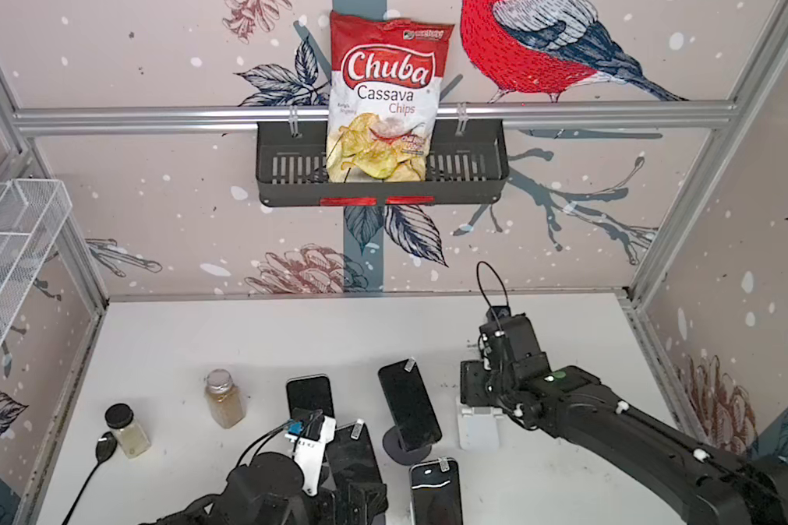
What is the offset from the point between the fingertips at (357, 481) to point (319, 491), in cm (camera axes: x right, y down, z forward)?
-4.5, -1.2, -9.2
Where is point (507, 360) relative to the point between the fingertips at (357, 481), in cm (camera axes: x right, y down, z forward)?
18.9, -15.7, -1.3
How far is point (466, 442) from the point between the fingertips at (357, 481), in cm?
30.8
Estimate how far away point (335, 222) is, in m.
1.153
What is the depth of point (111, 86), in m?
0.928
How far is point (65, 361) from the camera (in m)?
1.170
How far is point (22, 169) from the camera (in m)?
0.958
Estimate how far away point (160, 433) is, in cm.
102.3
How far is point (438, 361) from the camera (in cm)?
112.6
